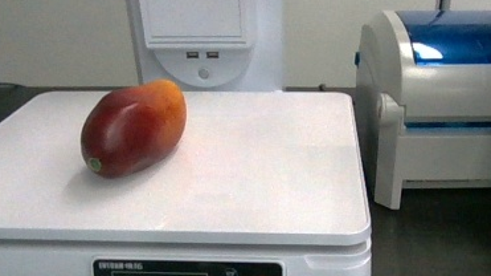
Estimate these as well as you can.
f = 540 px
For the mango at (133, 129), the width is 9.0 cm.
